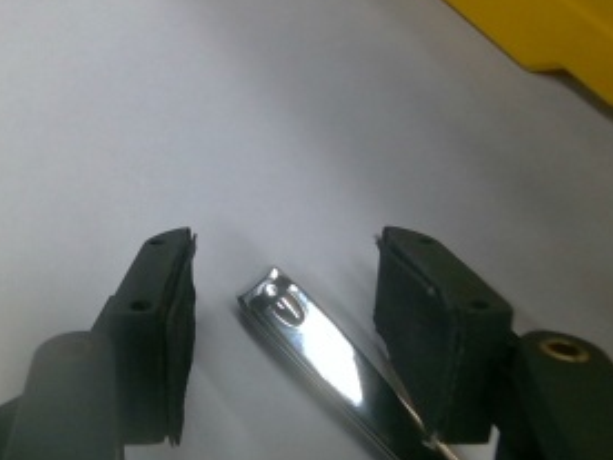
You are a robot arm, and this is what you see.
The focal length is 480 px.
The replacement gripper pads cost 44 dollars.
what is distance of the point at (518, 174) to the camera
13.2 cm
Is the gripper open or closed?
The gripper is open.
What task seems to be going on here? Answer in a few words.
Picking up a nail clipper
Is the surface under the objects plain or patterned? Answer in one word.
Plain
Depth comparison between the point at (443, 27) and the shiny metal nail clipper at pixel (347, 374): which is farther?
The point at (443, 27)
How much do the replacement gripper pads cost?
They cost 44 dollars.
